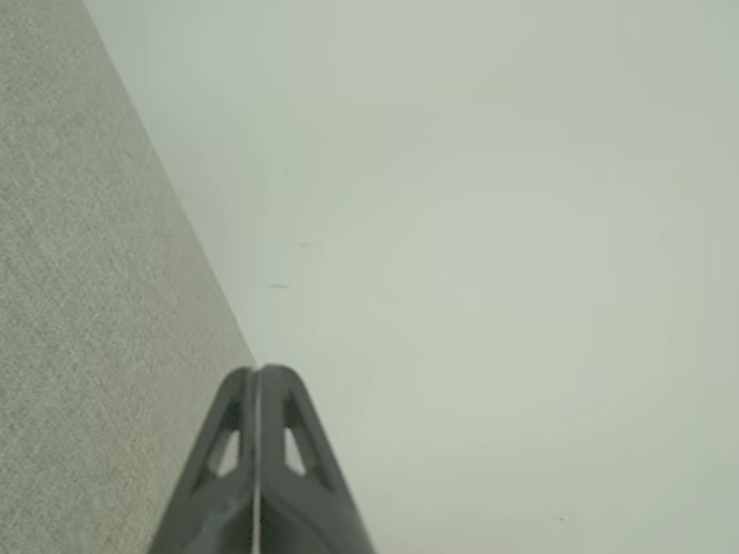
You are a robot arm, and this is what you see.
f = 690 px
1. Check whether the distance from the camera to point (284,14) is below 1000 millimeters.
Yep
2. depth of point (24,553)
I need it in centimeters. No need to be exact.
19 centimeters
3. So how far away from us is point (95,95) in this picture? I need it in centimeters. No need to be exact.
38 centimeters
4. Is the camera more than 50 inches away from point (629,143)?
Nope
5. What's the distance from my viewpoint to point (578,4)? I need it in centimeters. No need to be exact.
55 centimeters
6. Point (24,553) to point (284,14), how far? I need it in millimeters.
450 millimeters
